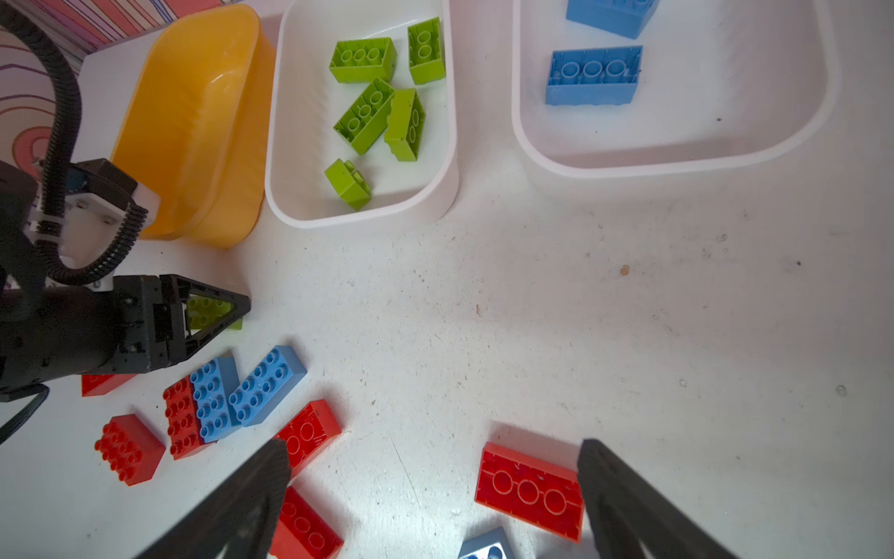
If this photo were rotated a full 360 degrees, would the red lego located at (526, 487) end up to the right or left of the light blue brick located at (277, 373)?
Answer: right
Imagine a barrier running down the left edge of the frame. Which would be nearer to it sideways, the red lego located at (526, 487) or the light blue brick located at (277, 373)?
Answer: the light blue brick
